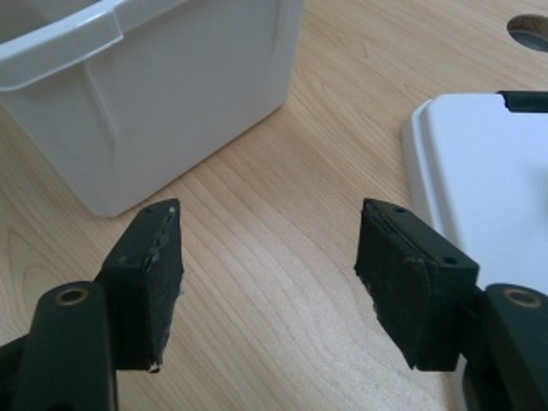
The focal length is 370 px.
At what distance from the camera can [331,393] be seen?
18.2 cm

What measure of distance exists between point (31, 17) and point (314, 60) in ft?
0.803

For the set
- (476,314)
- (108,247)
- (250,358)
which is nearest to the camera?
(476,314)

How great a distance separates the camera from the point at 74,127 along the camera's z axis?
144mm

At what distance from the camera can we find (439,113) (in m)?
0.240

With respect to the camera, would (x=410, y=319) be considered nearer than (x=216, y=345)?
Yes

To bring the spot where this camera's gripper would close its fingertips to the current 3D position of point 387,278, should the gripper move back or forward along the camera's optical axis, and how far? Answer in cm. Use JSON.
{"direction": "back", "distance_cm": 2.4}

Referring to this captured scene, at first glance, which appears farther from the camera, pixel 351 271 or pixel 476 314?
pixel 351 271

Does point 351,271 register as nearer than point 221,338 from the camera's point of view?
No

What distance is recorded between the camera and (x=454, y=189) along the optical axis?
0.213 metres

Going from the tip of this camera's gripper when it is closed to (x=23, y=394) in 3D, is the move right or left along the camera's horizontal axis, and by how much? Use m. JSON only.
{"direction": "left", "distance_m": 0.031}

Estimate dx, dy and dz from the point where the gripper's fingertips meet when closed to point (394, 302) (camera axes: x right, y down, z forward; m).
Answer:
(0.029, 0.015, -0.027)

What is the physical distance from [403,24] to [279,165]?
0.186 metres

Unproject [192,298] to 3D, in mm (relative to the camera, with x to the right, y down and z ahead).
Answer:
(-44, 51, 199)

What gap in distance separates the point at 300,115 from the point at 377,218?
0.188 m

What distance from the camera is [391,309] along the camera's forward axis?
87 millimetres

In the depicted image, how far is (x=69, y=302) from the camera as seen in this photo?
6.3 cm

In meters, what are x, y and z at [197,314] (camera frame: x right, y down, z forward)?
(-0.041, 0.058, 0.196)

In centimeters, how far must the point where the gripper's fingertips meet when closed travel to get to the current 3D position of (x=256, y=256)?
10.4

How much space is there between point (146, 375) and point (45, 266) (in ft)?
0.287

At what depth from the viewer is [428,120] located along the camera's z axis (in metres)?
0.240

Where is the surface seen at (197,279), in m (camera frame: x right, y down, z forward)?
(-0.043, 0.042, 0.205)

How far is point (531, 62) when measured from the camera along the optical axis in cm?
31.2

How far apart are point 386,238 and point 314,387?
12.5cm

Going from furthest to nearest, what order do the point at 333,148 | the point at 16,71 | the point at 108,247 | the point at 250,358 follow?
the point at 333,148 > the point at 108,247 > the point at 250,358 > the point at 16,71

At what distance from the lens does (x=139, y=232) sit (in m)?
0.083

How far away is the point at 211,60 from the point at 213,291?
120 mm
